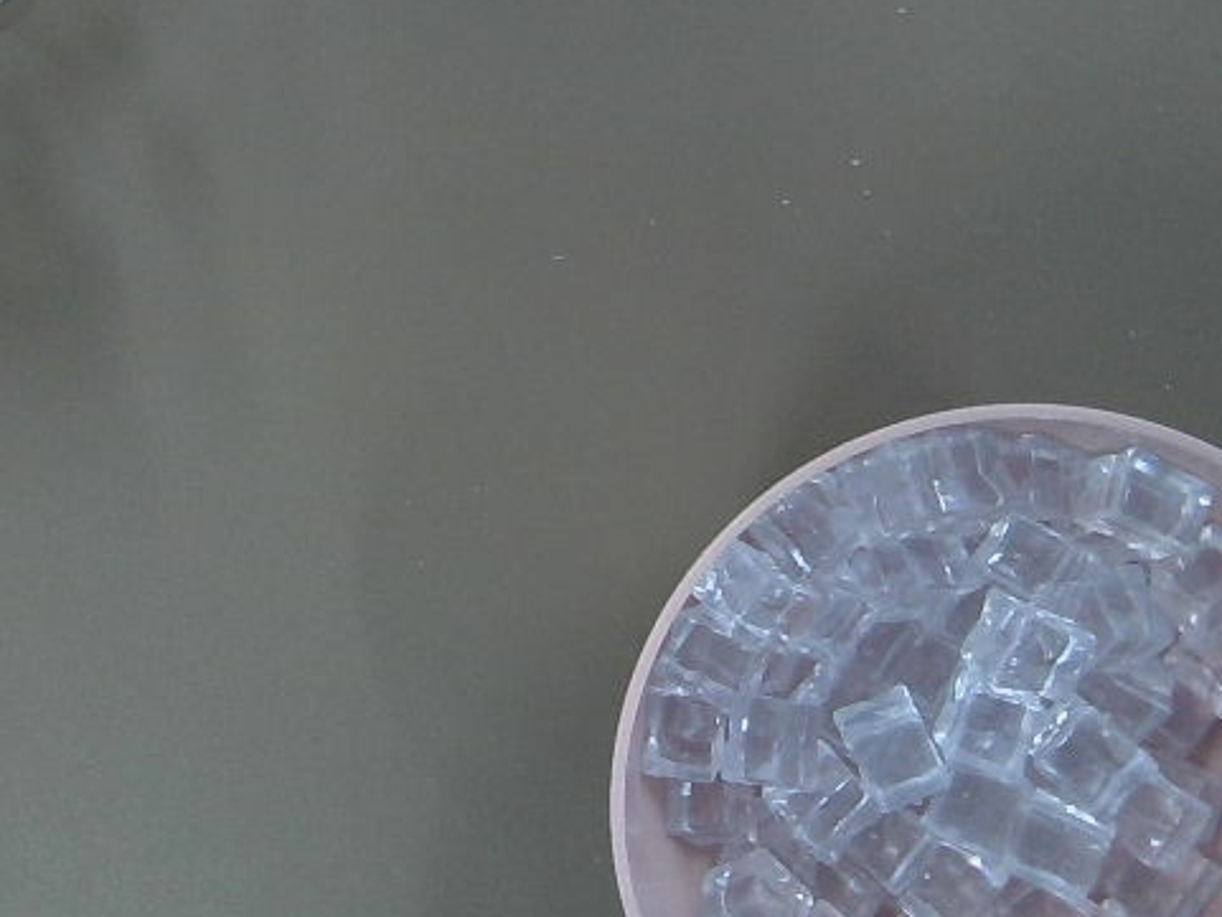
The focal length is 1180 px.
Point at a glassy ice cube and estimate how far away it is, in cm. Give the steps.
Position in the image: (893, 750)
Edge pixels: (867, 701), (916, 799)
Size in pixels = √((916 − 867)² + (799 − 701)²) = 110 px
Real size ≈ 3.0 cm
Depth = focal length × real size / size in pixels = 1180 × 3.0 / 110 = 32.2 cm
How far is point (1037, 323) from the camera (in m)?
0.374
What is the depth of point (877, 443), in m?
0.285
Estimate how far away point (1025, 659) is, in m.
0.316
